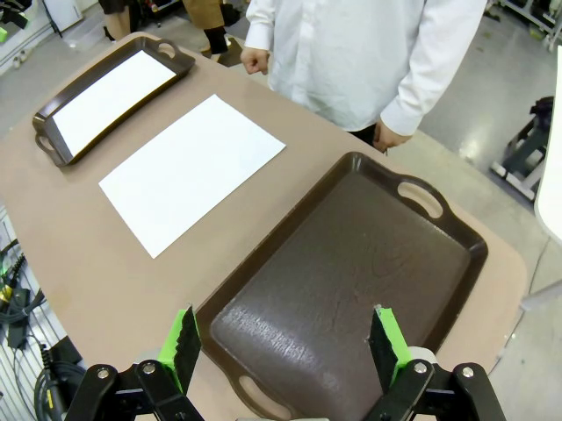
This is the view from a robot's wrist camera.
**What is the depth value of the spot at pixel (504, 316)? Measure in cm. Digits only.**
40.6

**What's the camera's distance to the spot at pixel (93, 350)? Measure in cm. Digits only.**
39.7

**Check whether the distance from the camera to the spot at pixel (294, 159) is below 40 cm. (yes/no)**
No.

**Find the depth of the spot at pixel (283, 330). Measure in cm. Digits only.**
41.0

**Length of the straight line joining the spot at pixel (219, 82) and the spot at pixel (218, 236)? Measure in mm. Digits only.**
364

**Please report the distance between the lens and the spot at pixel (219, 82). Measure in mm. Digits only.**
641

